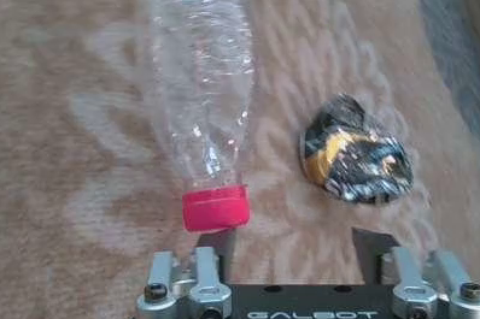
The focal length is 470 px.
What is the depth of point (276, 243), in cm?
30.5
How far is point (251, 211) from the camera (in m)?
0.293
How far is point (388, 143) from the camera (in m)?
0.382
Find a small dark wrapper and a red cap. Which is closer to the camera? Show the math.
Small dark wrapper: pixel (349, 157), depth ≈ 35.4 cm
Red cap: pixel (215, 210), depth ≈ 21.4 cm
Compare the depths: 21.4 < 35.4
Closer: red cap
